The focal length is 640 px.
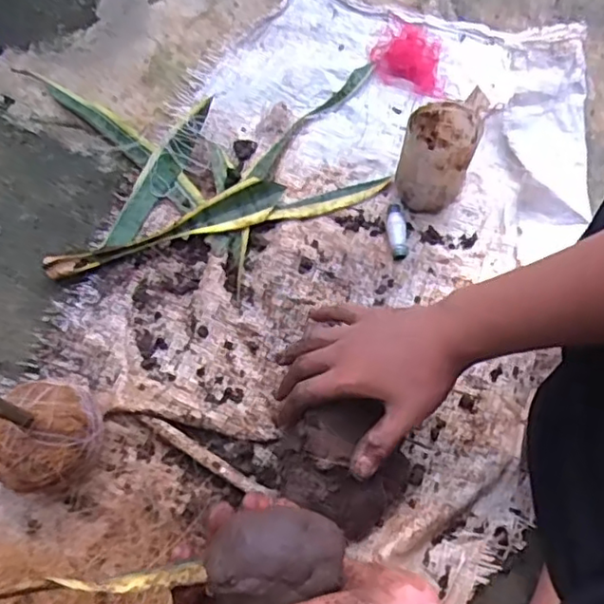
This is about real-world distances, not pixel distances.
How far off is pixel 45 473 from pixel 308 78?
0.497 meters

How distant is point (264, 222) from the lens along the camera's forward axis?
0.652 metres

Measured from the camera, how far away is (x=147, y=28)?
766 millimetres

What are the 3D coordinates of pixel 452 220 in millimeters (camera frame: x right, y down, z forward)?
(158, -85, 666)

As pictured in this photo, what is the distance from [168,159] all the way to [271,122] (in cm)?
12.0

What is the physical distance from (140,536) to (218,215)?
12.16 inches

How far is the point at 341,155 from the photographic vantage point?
694mm

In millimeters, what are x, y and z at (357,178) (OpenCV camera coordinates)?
(60, -134, 686)

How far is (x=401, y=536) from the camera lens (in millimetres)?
507

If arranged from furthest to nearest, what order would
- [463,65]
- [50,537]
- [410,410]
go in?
[463,65] → [50,537] → [410,410]

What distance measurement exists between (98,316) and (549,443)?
42.9 cm

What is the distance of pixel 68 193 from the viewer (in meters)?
0.676

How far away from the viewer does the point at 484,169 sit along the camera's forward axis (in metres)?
0.691

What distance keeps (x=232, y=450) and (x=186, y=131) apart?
0.329m

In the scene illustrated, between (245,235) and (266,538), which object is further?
(245,235)

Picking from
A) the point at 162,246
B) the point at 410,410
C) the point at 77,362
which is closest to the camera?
the point at 410,410

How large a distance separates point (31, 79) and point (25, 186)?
0.480ft

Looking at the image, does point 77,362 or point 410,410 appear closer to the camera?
point 410,410

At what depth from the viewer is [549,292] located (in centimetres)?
40.1

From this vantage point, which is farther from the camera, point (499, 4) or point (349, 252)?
point (499, 4)

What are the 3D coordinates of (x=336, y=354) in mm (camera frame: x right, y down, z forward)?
(27, 41, 491)

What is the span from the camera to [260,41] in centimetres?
74.5

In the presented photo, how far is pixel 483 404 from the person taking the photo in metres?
0.567
